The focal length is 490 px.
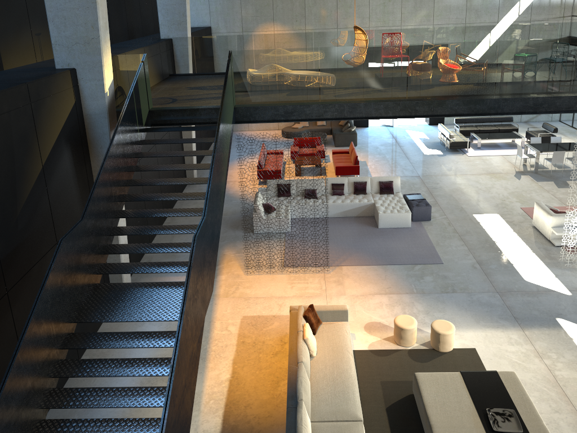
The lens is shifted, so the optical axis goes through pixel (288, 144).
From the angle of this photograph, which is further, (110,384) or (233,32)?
(233,32)

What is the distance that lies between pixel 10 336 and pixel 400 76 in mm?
11077

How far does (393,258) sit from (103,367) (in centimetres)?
716

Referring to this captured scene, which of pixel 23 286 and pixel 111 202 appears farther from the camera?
pixel 111 202

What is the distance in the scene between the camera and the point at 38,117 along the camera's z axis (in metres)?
7.49

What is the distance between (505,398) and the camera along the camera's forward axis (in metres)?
6.92

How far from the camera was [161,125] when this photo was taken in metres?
10.1

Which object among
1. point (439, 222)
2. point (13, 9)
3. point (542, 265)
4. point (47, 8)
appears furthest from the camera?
point (439, 222)

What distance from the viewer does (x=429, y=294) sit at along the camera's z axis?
1009 cm

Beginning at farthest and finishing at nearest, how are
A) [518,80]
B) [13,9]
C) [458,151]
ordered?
[458,151]
[518,80]
[13,9]

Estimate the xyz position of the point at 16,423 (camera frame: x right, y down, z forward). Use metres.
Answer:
(-2.88, 2.95, 5.24)

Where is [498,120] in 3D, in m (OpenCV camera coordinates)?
(8.87, -1.01, 20.89)

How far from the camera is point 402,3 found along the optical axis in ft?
70.6

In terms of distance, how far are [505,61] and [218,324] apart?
936 cm

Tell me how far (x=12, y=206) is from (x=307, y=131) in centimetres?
1600

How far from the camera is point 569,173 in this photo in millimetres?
16363

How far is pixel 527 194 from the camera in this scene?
14.8 m

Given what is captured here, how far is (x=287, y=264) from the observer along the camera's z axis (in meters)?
10.9

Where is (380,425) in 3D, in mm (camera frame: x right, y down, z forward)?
(1312, 4001, 7040)

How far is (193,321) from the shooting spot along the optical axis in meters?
5.97

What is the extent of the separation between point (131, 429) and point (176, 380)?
1.08m

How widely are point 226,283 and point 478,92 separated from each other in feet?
24.2

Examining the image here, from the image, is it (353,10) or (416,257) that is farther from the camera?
(353,10)
